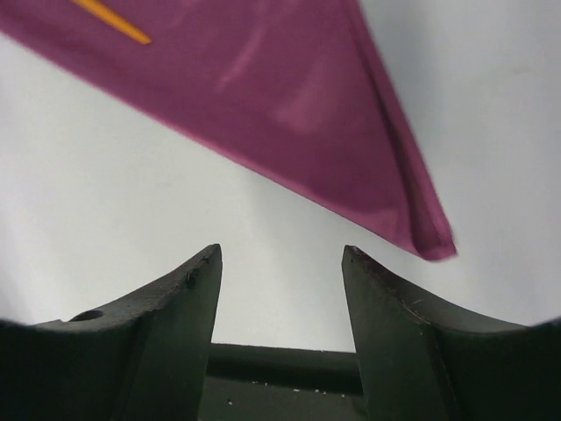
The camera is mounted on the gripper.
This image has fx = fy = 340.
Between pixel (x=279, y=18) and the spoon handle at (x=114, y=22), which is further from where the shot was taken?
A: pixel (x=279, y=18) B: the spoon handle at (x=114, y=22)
B: the spoon handle at (x=114, y=22)
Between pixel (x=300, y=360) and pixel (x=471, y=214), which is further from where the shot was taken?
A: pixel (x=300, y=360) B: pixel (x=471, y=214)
A: pixel (x=300, y=360)
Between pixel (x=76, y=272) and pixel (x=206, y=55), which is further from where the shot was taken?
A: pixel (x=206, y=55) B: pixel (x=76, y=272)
B: pixel (x=76, y=272)
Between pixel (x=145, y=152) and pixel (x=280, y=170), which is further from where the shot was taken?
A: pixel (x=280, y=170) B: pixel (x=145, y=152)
B: pixel (x=145, y=152)
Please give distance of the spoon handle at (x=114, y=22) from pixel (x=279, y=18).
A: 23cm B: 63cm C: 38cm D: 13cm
D: 13cm
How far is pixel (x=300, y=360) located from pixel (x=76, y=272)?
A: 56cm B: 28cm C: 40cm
B: 28cm
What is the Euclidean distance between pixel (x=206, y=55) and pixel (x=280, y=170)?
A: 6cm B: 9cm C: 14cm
B: 9cm
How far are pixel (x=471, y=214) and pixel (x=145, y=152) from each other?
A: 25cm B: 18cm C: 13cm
A: 25cm
